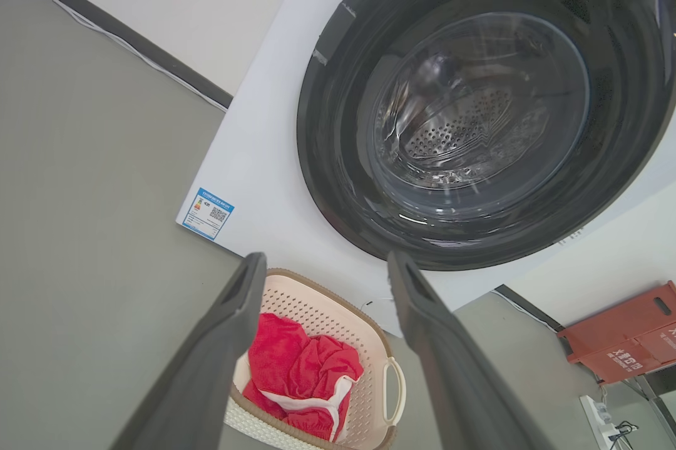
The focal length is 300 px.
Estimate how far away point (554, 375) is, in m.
1.127
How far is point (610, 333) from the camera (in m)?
1.215
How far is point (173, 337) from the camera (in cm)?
49.2
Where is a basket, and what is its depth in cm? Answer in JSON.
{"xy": [297, 299], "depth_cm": 56.9}
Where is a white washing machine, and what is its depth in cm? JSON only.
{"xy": [447, 132], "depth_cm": 47.4}
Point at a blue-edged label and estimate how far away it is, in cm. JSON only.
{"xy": [211, 210], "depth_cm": 57.4}
